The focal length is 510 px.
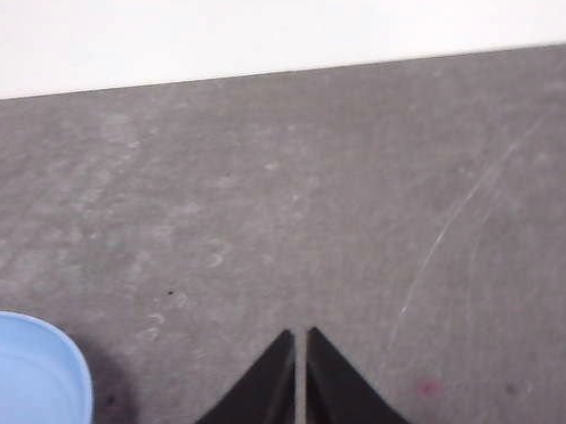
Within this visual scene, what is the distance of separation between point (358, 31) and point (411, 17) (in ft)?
0.221

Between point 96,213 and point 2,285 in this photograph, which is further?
point 96,213

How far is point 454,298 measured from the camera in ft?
0.975

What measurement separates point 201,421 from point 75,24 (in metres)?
0.713

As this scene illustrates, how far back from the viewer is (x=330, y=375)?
3.76 inches

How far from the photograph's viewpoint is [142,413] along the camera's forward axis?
0.259 meters

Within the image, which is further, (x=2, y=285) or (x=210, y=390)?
(x=2, y=285)

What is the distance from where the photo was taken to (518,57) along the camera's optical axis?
2.112 ft

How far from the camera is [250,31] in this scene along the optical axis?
0.678 meters

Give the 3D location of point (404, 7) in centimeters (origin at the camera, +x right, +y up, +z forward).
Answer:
(15.3, 25.8, 65.2)

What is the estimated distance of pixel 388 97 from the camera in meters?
0.580

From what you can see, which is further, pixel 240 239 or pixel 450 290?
pixel 240 239

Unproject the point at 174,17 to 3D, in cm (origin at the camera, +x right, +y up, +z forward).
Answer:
(-14.0, 25.0, 67.4)

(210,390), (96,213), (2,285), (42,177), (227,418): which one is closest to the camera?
(227,418)

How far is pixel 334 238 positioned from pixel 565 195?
172mm

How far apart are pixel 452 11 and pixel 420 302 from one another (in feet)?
1.593

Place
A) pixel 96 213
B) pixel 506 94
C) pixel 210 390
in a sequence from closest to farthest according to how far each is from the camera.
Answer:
1. pixel 210 390
2. pixel 96 213
3. pixel 506 94

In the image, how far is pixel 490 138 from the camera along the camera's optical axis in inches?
18.26

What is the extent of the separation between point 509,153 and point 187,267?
0.285 metres

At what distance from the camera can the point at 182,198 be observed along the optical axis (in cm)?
43.9

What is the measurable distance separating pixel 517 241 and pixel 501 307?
67 millimetres

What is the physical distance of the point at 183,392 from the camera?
265 mm

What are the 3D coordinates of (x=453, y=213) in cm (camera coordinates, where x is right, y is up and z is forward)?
(12.4, -0.1, 37.1)
